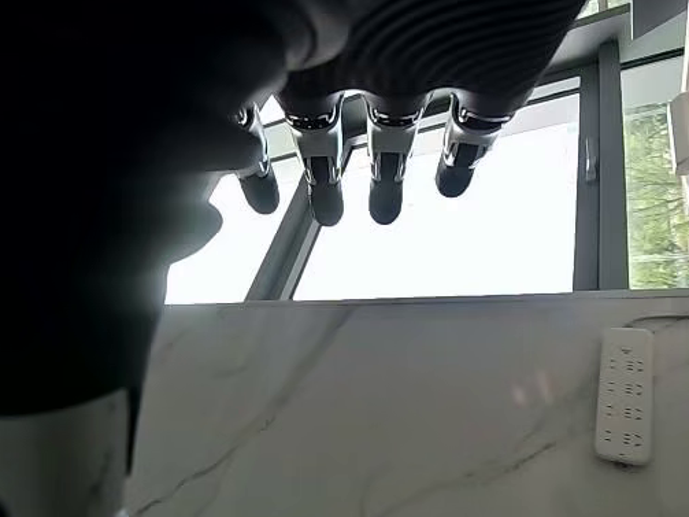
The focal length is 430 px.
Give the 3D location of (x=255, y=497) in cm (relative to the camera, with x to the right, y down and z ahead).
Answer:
(-17.2, 46.0, 80.9)

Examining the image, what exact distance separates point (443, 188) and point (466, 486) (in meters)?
0.665

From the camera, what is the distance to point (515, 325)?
814 millimetres

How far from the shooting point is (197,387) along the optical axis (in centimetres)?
104.3

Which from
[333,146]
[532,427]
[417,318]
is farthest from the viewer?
[417,318]

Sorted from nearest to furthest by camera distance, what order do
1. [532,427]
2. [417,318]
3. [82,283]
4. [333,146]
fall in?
[82,283] → [333,146] → [532,427] → [417,318]

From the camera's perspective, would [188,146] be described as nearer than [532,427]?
Yes

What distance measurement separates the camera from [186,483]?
89.1 centimetres

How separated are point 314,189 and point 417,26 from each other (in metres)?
0.104

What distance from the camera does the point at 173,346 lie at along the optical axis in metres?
1.173

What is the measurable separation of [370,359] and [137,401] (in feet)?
2.823

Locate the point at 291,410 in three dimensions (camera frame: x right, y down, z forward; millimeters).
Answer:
(-114, 323, 892)

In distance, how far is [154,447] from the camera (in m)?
0.987

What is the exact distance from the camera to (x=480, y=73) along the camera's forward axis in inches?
3.22

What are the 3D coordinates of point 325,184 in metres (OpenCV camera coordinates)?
(-0.008, -0.028, 0.167)

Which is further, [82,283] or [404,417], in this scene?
[404,417]

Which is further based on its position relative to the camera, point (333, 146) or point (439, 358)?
point (439, 358)

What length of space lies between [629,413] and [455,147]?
2.227 feet

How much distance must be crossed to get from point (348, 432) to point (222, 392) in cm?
34.6

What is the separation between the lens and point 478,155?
143 mm

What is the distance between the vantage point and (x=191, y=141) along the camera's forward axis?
0.181 ft

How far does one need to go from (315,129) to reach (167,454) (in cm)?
102.7

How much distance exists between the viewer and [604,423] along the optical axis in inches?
25.10
